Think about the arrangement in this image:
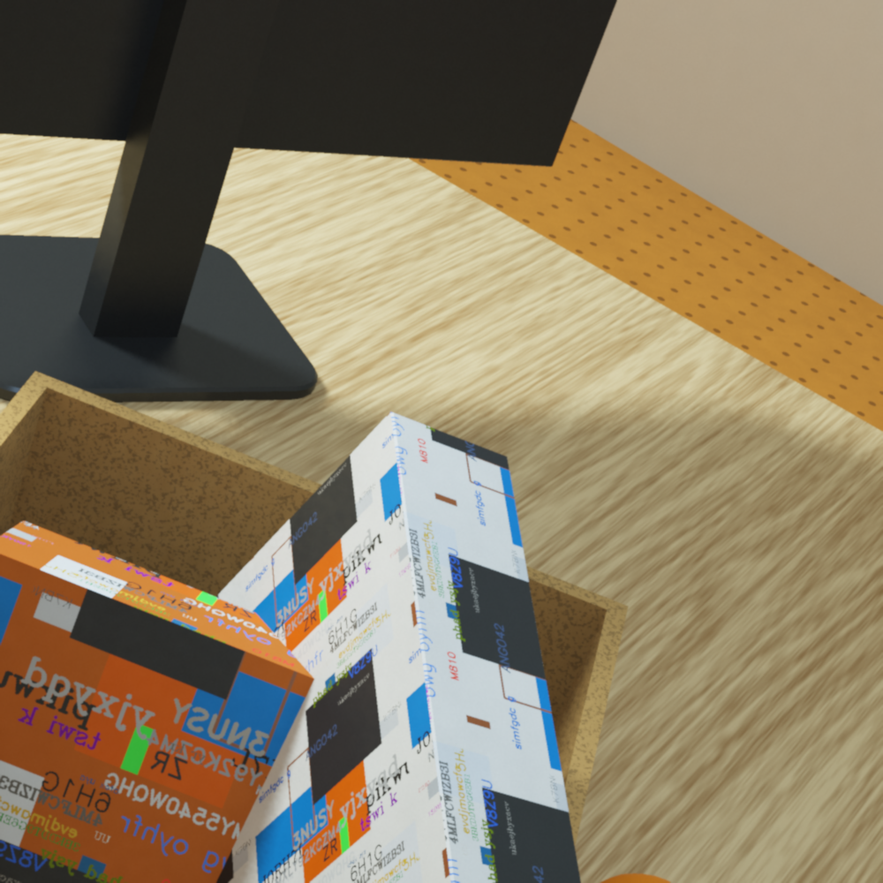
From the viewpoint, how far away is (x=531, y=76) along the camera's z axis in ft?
4.365

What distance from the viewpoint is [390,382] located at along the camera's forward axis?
134.7 cm

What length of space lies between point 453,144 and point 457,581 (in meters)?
0.600

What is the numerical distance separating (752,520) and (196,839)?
615 mm

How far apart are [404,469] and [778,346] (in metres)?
2.454

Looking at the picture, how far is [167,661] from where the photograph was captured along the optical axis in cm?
81.0

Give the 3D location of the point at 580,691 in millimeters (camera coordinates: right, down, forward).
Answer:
(63, 113, 964)

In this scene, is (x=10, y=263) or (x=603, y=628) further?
(x=10, y=263)

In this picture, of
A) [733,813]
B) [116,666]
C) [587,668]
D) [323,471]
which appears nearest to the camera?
[116,666]

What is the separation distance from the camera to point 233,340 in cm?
130.7

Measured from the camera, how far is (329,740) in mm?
783

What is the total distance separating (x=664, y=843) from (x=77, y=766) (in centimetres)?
35.5

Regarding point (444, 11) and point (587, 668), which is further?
point (444, 11)

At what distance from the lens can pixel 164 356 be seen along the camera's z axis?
1266 millimetres

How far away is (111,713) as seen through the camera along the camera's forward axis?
0.814 meters

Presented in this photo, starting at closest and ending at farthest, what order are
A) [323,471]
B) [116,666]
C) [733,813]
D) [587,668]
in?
[116,666], [587,668], [733,813], [323,471]

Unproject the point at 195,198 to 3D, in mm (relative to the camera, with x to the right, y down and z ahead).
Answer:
(-142, -141, 1232)

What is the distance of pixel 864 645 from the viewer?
1.271m

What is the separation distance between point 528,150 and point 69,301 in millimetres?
310

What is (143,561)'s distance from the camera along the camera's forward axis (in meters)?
1.031

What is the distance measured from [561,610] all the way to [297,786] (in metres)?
0.238

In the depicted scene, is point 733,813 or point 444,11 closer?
point 733,813

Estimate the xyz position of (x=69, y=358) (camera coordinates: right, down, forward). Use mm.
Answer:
(-215, -48, 1231)
